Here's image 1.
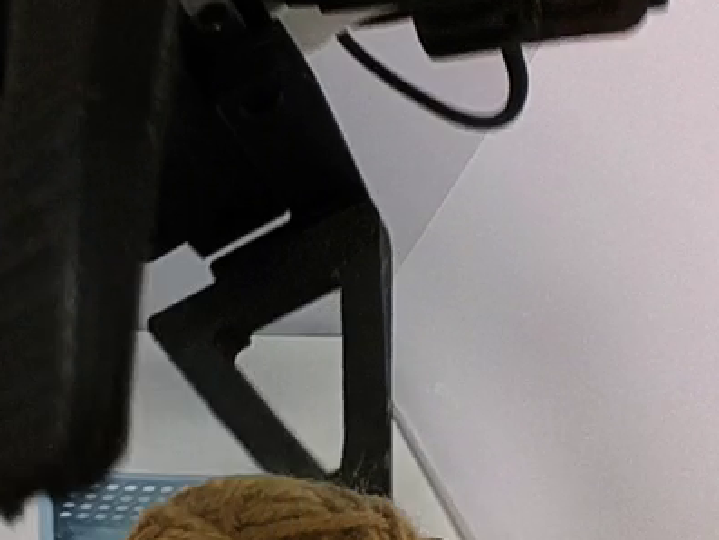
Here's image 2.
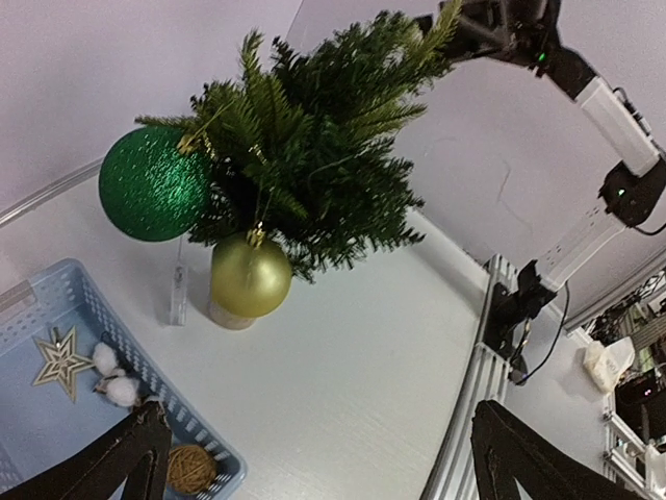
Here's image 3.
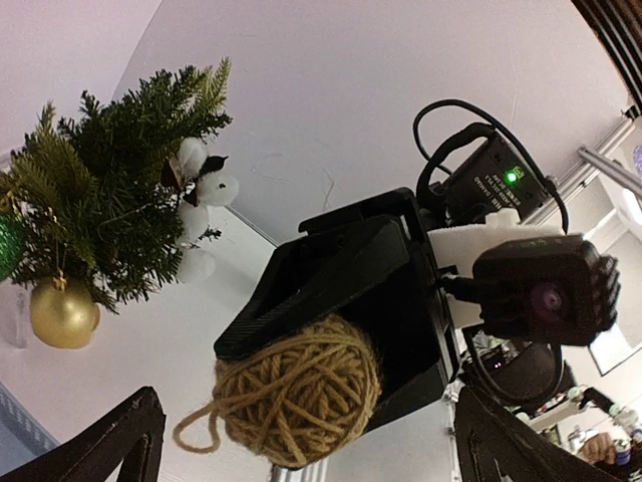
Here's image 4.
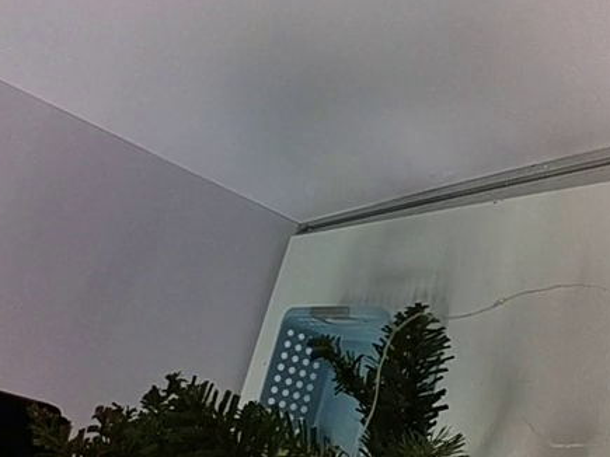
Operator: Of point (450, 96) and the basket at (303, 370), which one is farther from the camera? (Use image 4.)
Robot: The basket at (303, 370)
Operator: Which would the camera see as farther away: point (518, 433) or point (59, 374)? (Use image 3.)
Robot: Point (59, 374)
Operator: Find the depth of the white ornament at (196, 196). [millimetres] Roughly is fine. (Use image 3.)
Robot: 251 mm
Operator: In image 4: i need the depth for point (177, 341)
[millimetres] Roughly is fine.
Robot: 790 mm
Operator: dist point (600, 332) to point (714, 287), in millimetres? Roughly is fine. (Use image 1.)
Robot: 129 mm
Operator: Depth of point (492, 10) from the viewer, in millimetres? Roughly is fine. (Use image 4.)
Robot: 310 mm
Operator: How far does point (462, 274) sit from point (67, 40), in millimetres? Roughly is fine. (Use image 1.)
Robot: 707 mm
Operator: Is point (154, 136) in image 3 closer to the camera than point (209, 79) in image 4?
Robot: Yes
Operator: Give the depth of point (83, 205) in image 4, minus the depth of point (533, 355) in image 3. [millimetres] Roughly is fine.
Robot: -843 mm
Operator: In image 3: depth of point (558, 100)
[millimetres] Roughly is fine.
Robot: 623 mm
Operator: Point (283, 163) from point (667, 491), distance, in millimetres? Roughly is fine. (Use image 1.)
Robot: 545 mm
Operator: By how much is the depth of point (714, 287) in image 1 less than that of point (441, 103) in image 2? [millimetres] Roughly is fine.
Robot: 204 mm
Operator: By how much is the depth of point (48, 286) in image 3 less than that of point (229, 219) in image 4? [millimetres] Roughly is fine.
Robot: 663 mm
